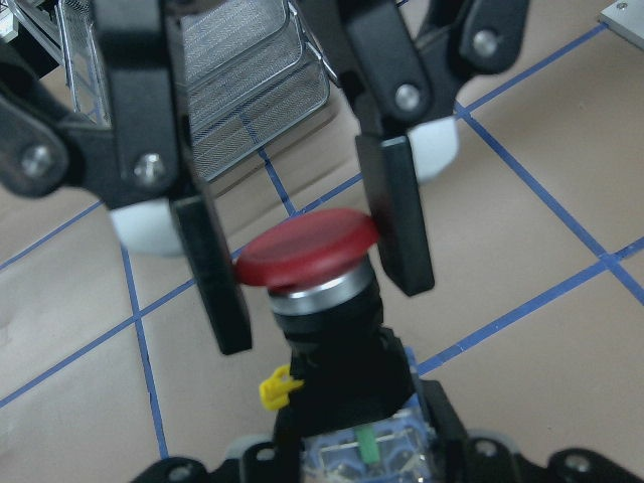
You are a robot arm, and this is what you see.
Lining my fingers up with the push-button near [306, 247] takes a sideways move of 0.017 metres to the left.
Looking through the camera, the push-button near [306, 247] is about 0.114 metres away.
